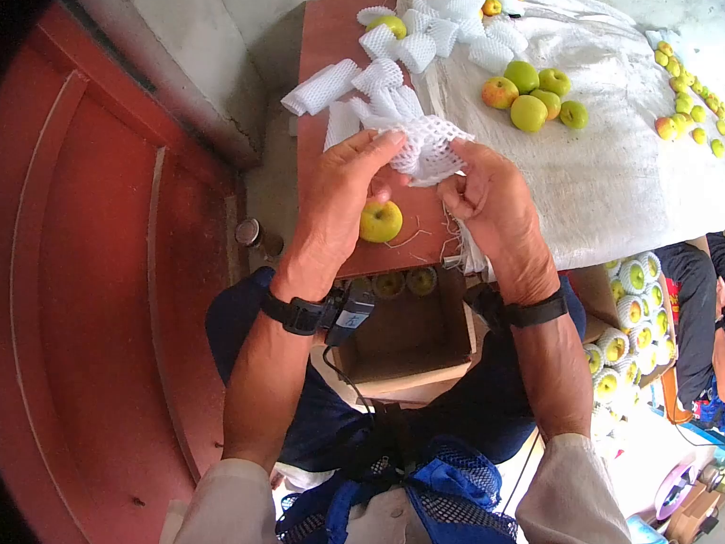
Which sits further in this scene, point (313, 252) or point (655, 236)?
point (655, 236)

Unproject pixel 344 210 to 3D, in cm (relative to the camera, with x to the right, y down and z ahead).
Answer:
(-1.5, -4.9, 22.9)

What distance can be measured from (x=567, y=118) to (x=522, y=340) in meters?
0.413

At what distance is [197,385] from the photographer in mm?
480

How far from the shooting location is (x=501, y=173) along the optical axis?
0.726ft

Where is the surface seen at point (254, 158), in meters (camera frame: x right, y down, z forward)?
(-0.345, -0.353, 0.820)

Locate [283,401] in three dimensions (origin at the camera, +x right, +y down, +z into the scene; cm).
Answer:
(-8.5, 13.1, 27.2)

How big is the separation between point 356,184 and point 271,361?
17.8cm

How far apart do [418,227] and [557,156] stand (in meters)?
0.289

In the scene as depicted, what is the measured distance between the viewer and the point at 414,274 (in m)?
0.740

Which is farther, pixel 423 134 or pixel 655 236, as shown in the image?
pixel 655 236

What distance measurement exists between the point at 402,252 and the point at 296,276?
199 millimetres

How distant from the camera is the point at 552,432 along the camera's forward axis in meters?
0.253

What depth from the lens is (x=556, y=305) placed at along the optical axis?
24.2 cm

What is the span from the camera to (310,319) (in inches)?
10.16

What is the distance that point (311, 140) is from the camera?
46.2 cm

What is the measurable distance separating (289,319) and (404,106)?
36.3 cm

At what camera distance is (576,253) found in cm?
36.0

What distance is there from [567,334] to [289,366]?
0.954 feet

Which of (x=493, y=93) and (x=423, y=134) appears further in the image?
(x=493, y=93)

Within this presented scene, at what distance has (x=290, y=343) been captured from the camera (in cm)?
26.3
